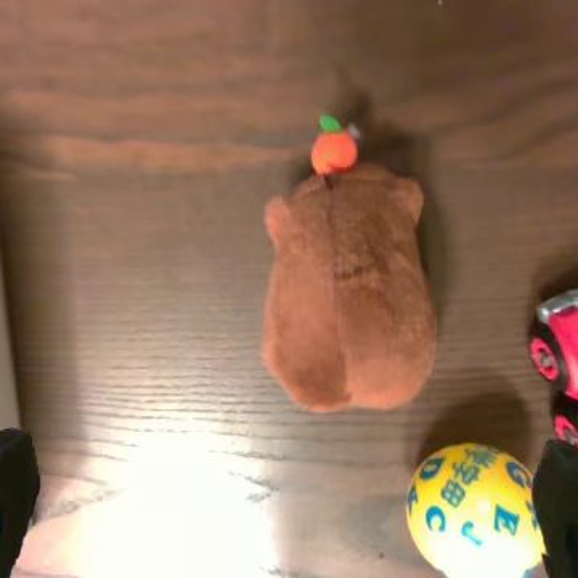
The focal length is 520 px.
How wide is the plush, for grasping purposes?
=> I'd estimate 0.071 m.
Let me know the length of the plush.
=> Maybe 0.106 m.
